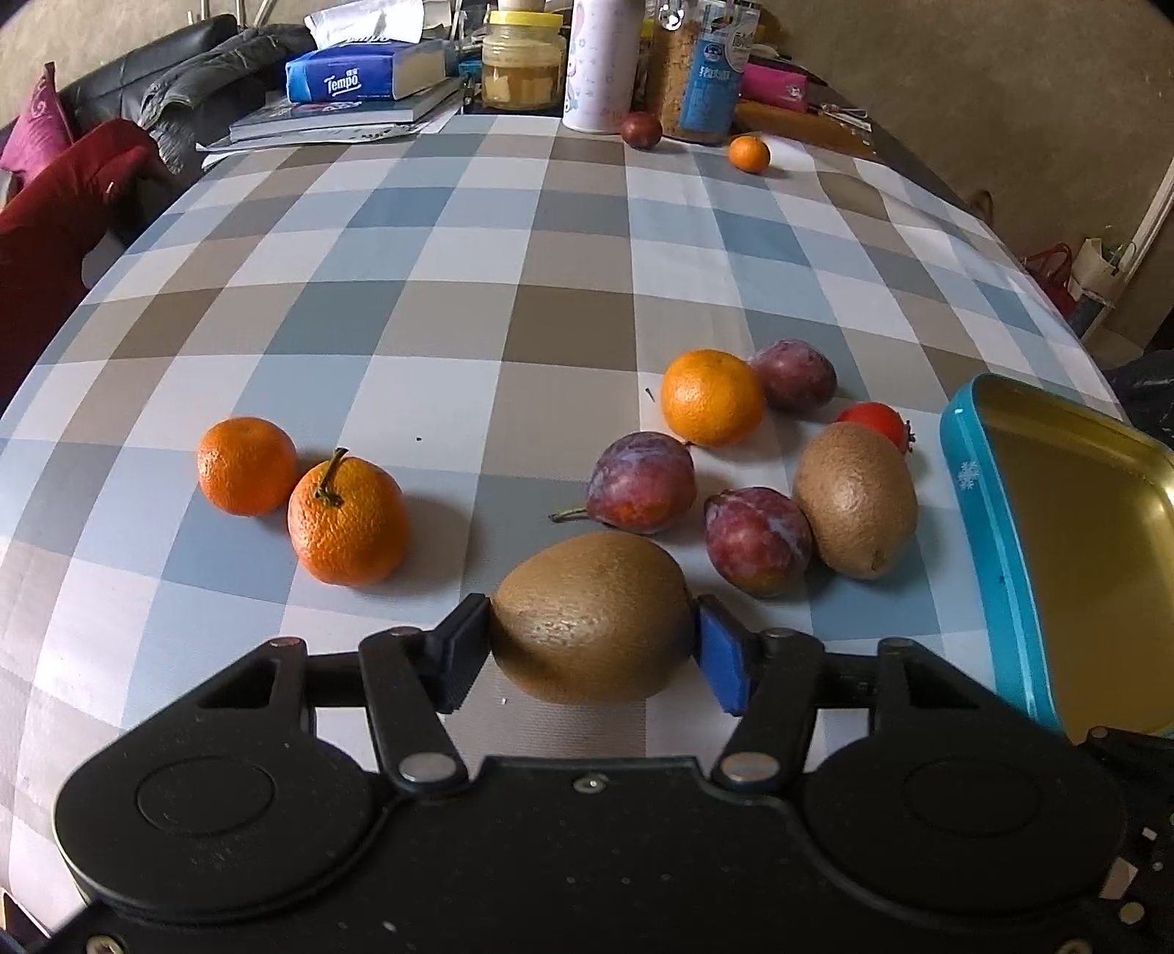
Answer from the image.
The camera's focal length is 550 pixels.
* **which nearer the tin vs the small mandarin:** the tin
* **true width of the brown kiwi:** 5.1 cm
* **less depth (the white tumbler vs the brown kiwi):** the brown kiwi
